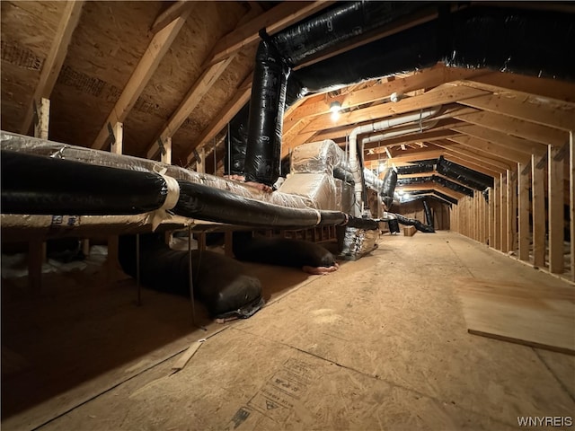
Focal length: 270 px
Prompt: The wooden stud at pixel (115, 239) — how long is it? Tell me briefly.
Response: Somewhere around 1.24 meters.

Prompt: Measure longest side of the black insulated duct at pixel (266, 116). Answer in a sentence.
Response: I make the black insulated duct at pixel (266, 116) about 0.98 meters.

Prompt: the black insulated duct at pixel (266, 116), width
Tell me briefly.
Response: Something like 0.23 meters.

